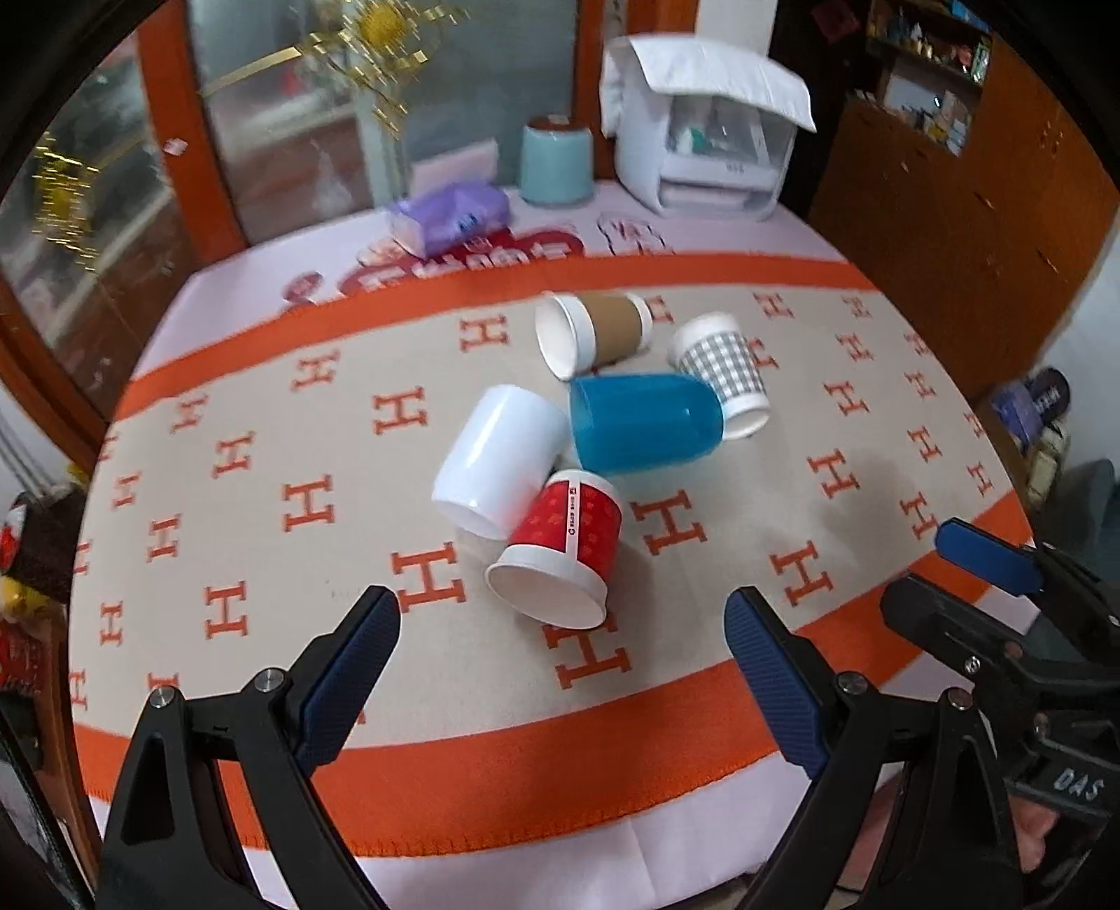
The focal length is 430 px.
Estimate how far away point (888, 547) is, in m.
0.293
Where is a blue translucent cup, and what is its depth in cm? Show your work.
Location: (659, 418)
Endpoints: (644, 375), (649, 468)
Span in pixels = √((649 - 644)² + (468 - 375)²) = 93 px
Actual span ≈ 6.6 cm
Depth = focal length · actual span / span in pixels = 430 · 6.6 / 93 = 30.5 cm
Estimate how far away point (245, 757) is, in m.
0.045
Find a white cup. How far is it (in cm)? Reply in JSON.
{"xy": [499, 463], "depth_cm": 26.2}
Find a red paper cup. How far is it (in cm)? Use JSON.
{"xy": [550, 573], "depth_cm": 21.2}
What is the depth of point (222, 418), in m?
0.337
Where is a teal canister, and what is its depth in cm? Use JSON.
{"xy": [554, 143], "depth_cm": 46.3}
